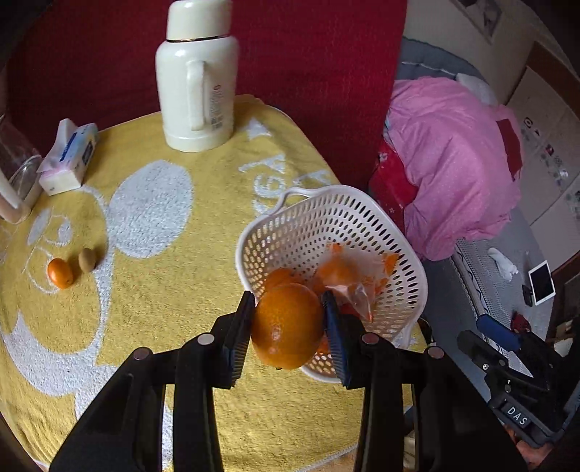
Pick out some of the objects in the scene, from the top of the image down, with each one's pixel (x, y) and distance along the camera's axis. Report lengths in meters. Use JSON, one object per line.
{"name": "pink cloth", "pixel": [449, 144], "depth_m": 0.727}
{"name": "white plastic basket", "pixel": [294, 234], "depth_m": 0.249}
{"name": "clear plastic wrapper", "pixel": [355, 277], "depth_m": 0.216}

